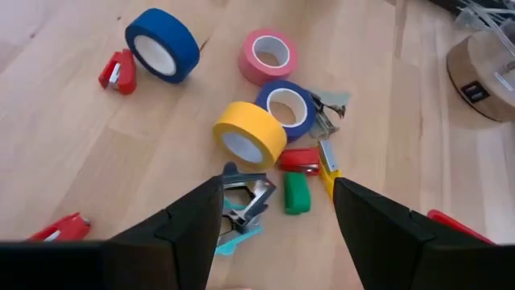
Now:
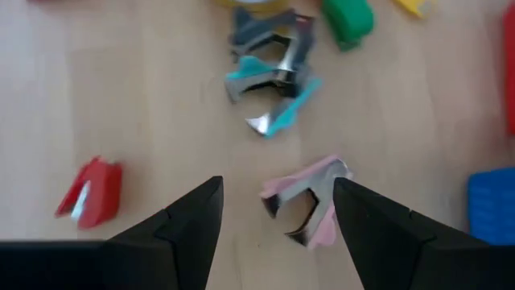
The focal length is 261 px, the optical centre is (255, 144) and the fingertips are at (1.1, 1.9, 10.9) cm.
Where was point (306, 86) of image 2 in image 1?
[252, 229]
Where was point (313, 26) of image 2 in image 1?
[273, 192]
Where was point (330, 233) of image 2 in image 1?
out of view
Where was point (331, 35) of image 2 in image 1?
[282, 201]
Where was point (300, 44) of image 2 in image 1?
[259, 201]
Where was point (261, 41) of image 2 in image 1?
[236, 187]
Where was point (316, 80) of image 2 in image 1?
[261, 227]
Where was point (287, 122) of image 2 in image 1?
[227, 250]
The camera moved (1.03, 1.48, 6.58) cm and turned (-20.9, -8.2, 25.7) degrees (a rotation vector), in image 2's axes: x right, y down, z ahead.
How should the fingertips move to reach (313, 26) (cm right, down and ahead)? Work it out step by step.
In image 1: (273, 192)
Lens distortion: small
Corrected for the turn = (273, 192) rotated by (20.9, 8.2, -25.7) degrees = (309, 77)
Disparity in y = 77 - 26 = 51 px
Pixels from centre = 77 - 144 = -67 px
Depth = (focal length · move down - pixels from centre · move ahead) / disparity = (261 · 1.48 - (-67) · 6.58) / 51 = (386.28 - (-440.86)) / 51 = 827.14 / 51 = 16.2 cm
Right of the camera = (x - centre x) · depth / focal length = (313 - 255) · 16.2 / 261 = 3.6 cm
Down from the camera = (y - centre y) · depth / focal length = (26 - 144) · 16.2 / 261 = -7.3 cm
Offset = (right, down, depth) - fingertips = (3.6, -7.3, 16.2) - (1.1, 1.9, 10.9) = (2.5, -9.2, 5.3) cm
Is that point where the fingertips would close? no
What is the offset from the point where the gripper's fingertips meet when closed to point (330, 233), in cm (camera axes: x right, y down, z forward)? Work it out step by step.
In image 1: out of view, so can't triangulate
Estimated depth ≈ 16.3 cm
Right of the camera = (x - centre x) · depth / focal length = (330 - 255) · 16.3 / 261 = 4.7 cm
Down from the camera = (y - centre y) · depth / focal length = (233 - 144) · 16.3 / 261 = 5.6 cm
Offset = (right, down, depth) - fingertips = (4.7, 5.6, 16.3) - (1.1, 1.9, 10.9) = (3.6, 3.7, 5.4) cm
Is that point where the fingertips would close? no
